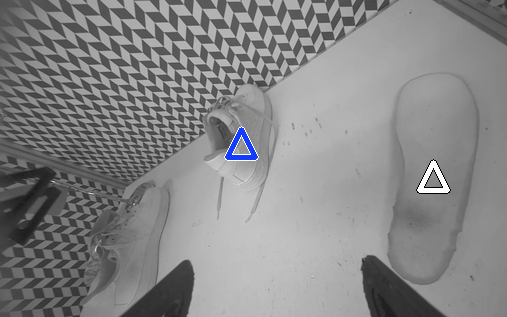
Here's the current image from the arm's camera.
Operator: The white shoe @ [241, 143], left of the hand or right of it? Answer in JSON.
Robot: {"estimate": "left"}
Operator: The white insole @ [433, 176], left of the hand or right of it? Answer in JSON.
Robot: {"estimate": "right"}
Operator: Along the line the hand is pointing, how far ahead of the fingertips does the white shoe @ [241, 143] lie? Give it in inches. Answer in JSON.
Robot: {"estimate_in": 9.1}
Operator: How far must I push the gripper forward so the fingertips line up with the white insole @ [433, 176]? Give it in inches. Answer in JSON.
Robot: {"estimate_in": 5.0}
